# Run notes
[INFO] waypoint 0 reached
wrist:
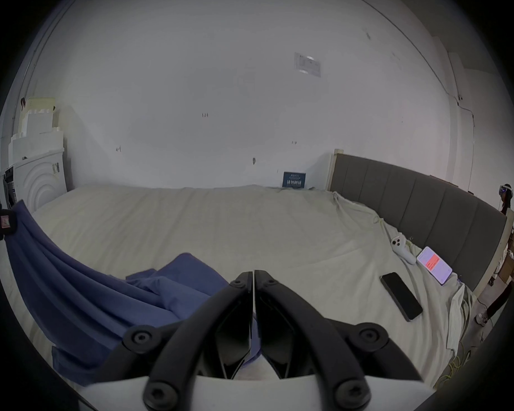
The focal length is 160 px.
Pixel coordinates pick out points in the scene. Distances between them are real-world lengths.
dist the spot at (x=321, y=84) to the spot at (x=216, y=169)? Roughly 99.7 centimetres
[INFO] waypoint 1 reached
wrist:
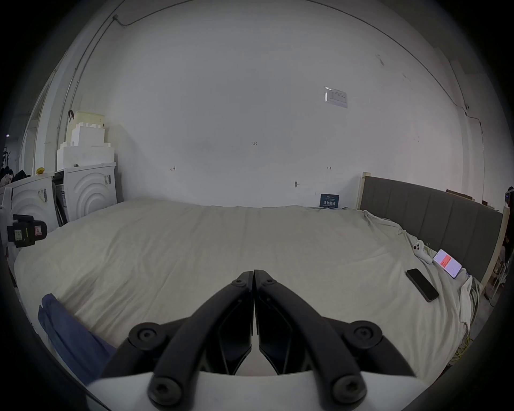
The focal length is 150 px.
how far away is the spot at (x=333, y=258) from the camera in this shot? Roughly 46.4 centimetres
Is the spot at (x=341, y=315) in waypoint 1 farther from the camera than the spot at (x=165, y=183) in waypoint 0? No
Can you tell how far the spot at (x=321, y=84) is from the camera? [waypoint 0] Roughly 88.8 centimetres
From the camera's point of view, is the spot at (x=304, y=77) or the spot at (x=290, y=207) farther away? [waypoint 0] The spot at (x=304, y=77)
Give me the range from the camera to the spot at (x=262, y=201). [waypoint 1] Roughly 116.3 centimetres
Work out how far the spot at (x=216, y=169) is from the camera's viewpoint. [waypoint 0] Roughly 99.2 centimetres
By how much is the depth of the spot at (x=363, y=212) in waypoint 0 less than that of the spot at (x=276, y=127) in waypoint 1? 35.0 centimetres
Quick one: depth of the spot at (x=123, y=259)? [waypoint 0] Roughly 29.6 centimetres
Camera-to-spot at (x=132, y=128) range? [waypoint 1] Roughly 95.6 centimetres
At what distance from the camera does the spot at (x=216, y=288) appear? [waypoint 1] Roughly 32.3 centimetres
